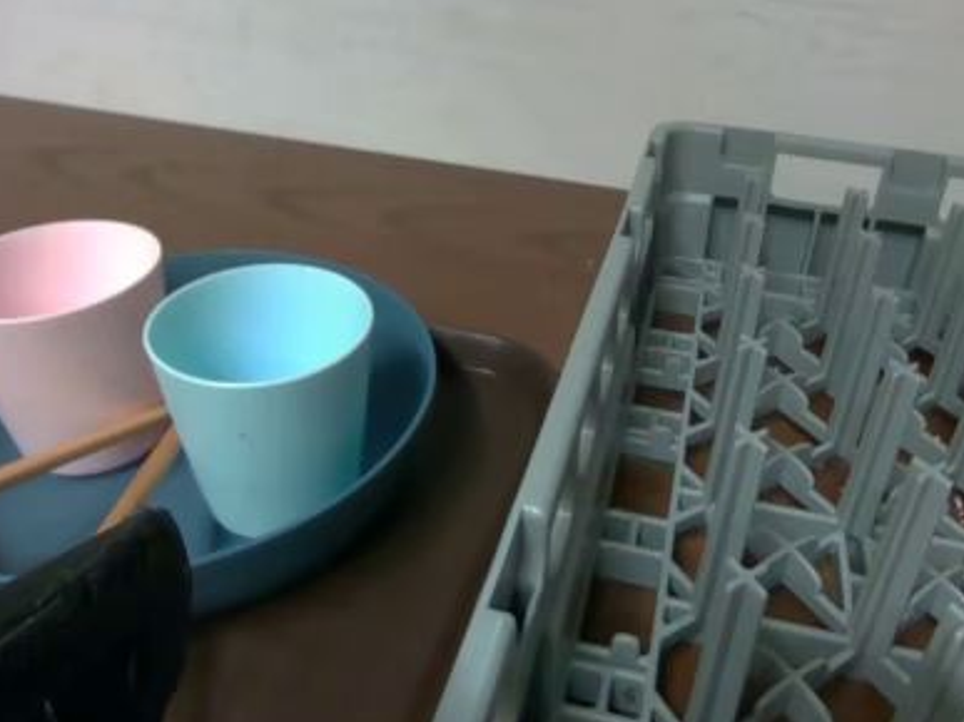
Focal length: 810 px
[request] remaining gripper advance to the brown tray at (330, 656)?
A. 57 mm B. 251 mm C. 120 mm D. 27 mm
[reply] C
[request] wrist cam says up or down from the tool axis for the brown tray?
A. up B. down
[reply] B
[request] My fingers vs the brown tray: how far apart, left to right?
A. right: 80 mm B. left: 80 mm
[reply] B
